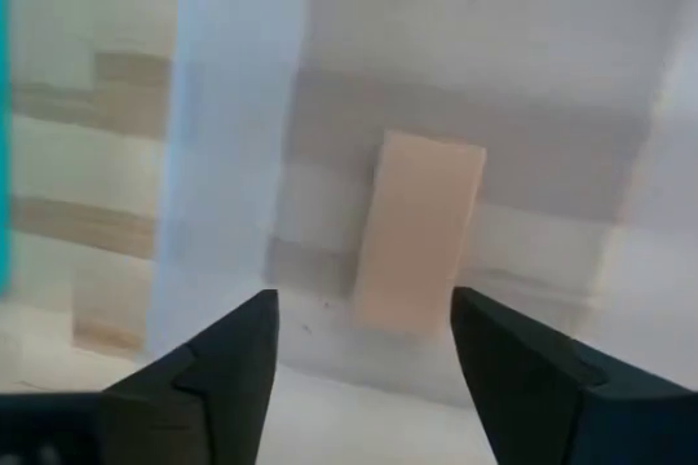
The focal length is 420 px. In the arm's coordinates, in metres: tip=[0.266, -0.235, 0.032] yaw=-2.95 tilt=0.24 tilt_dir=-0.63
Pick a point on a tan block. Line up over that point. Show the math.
Tan block: at (416, 233)
Going straight down, the gripper lands at: (377, 275)
Error right in the picture ≈ 0.012 m
Error up in the picture ≈ 0.014 m
Picture right, in the arm's axes = (cos(yaw), sin(yaw)) = (cos(-2.95), sin(-2.95)) = (-0.982, -0.190)
Picture up, in the arm's axes = (-sin(yaw), cos(yaw)) = (0.190, -0.982)
Move = error right × picture right + error up × picture up = 0.012 × (-0.982, -0.190) + 0.014 × (0.190, -0.982) = (-0.009, -0.016) m
Goal = tip + move = (0.266, -0.235) + (-0.009, -0.016) = (0.257, -0.251) m
Length of the move = √((-0.009)² + (-0.016)²) = 0.018 m
Already lined up (within 0.02 m)? 0.018 < 0.02, so yes
